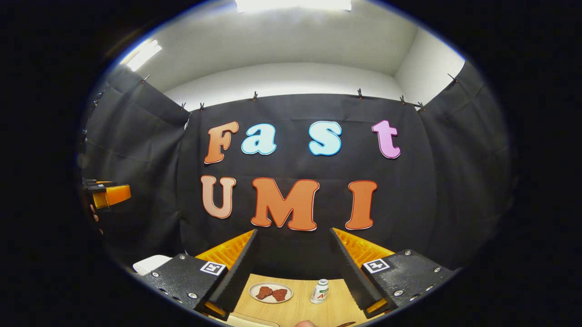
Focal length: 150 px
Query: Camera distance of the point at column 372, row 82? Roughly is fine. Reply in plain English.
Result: 1.3 metres.
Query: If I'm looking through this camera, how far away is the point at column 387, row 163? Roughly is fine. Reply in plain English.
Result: Close to 0.7 metres.
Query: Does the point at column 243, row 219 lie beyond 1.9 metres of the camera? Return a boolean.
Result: False
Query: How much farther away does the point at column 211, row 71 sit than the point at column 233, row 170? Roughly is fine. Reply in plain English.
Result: The point at column 211, row 71 is 0.5 metres farther back.
